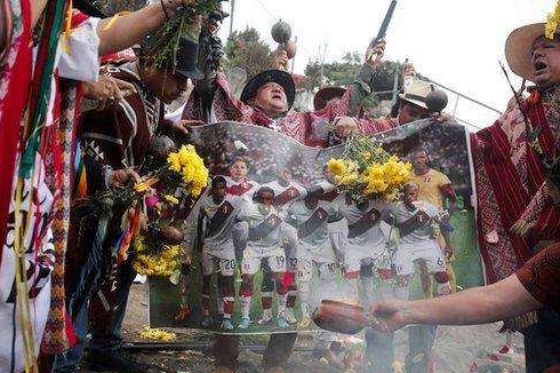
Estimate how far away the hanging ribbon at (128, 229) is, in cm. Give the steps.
Opposite edges: (138, 203), (121, 262)
True size: about 36.6 cm
Size in pixels = sqrt((138 - 121)^2 + (262 - 203)^2) = 61 px
Focal length: about 560 px
Depth = focal length * true size / size in pixels = 560 * 36.6 / 61 = 336.0 cm
